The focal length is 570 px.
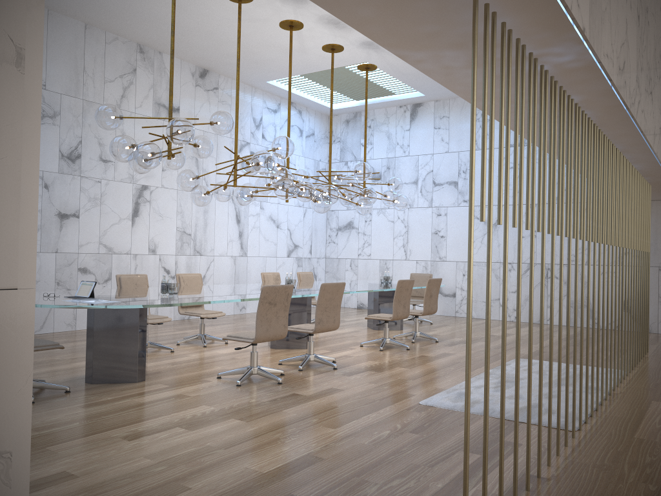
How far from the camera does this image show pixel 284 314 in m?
5.96

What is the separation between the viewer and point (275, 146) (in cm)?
699

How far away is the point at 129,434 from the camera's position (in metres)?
4.04

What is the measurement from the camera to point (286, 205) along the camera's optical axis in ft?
44.9

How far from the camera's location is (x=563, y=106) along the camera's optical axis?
385cm

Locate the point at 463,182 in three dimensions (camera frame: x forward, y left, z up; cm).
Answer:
(1295, -300, 148)

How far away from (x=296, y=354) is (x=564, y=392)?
10.9ft

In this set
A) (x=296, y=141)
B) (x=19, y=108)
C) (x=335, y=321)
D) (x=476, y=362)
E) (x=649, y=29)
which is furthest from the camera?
(x=296, y=141)

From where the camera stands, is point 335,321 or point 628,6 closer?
point 628,6

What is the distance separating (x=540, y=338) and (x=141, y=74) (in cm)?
900

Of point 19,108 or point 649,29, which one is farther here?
point 649,29

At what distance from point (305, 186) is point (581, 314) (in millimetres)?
4013

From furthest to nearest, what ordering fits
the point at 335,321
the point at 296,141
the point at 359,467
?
the point at 296,141, the point at 335,321, the point at 359,467

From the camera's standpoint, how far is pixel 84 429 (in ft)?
13.6

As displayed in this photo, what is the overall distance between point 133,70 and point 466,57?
8185 millimetres

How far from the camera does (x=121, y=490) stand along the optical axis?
3.10 metres

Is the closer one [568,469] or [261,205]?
[568,469]

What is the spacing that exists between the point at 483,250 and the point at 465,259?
45 centimetres

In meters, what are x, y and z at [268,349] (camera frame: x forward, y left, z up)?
(7.83, 0.85, -1.39)

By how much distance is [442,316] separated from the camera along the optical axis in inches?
514

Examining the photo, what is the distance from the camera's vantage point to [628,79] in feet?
14.4

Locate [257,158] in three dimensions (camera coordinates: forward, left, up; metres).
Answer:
(6.64, 0.84, 1.04)

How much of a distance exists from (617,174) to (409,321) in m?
6.59
